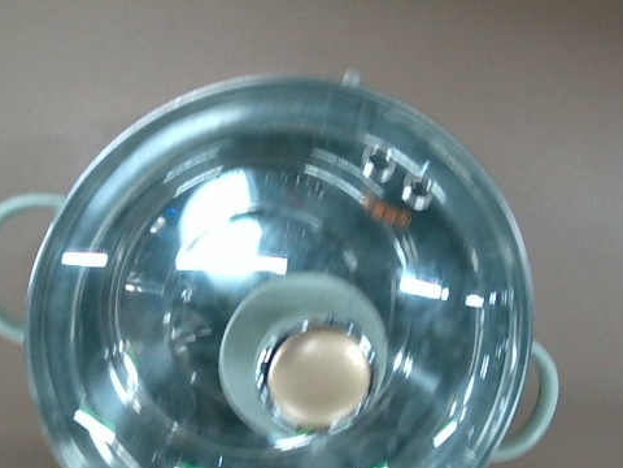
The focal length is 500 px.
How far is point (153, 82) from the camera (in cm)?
34.8
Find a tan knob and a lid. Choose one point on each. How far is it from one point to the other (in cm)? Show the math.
Tan knob: at (318, 381), depth ≈ 18.6 cm
Lid: at (280, 290), depth ≈ 21.2 cm
Difference across the image ≈ 3.6 cm
Depth difference = 21.2 − 18.6 = 2.6 cm
Distance = √(difference across the image² + depth difference²) = √(3.6² + 2.6²) = 4.4 cm
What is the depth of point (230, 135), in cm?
23.9
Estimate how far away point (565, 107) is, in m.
0.381
